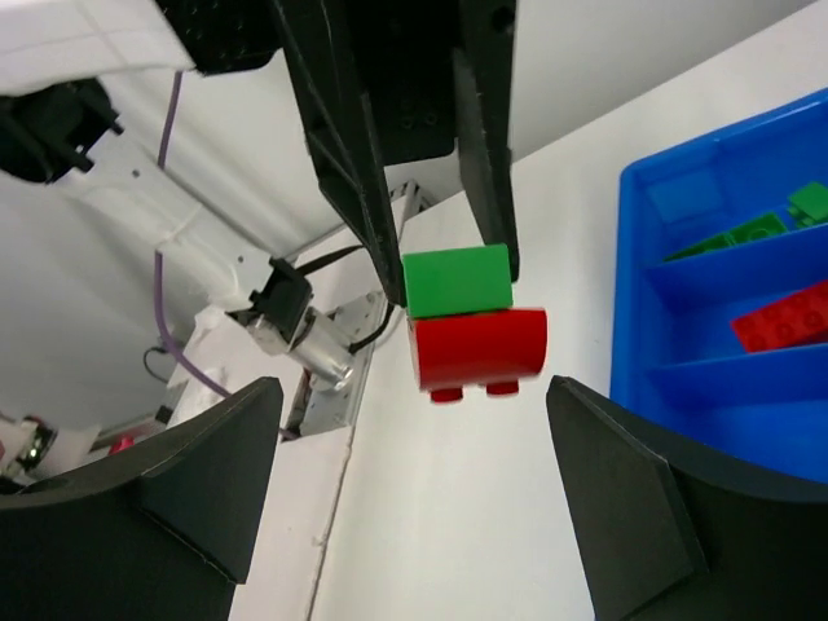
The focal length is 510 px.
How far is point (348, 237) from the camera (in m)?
0.847
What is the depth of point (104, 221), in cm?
106.5
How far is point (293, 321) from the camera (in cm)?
56.2
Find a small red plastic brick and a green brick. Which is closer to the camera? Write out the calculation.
Small red plastic brick: pixel (489, 349), depth ≈ 12.6 cm
Green brick: pixel (461, 281), depth ≈ 15.5 cm
Compare the depths: 12.6 < 15.5
Answer: small red plastic brick
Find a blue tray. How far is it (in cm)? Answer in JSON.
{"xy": [682, 369], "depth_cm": 30.1}
